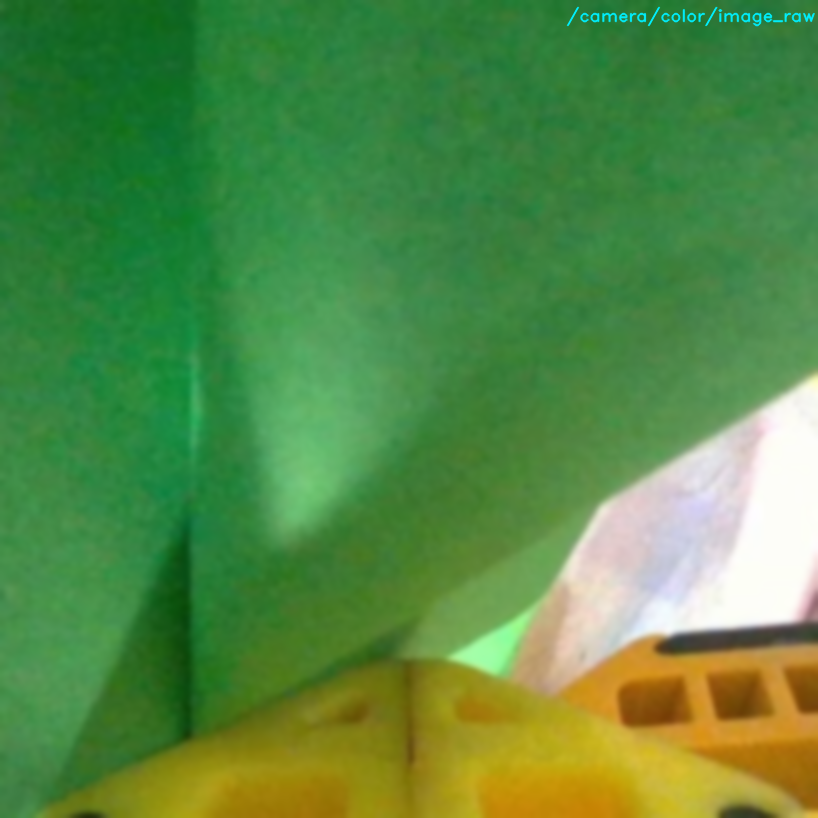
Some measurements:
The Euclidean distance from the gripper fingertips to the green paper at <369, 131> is 6.0 centimetres.
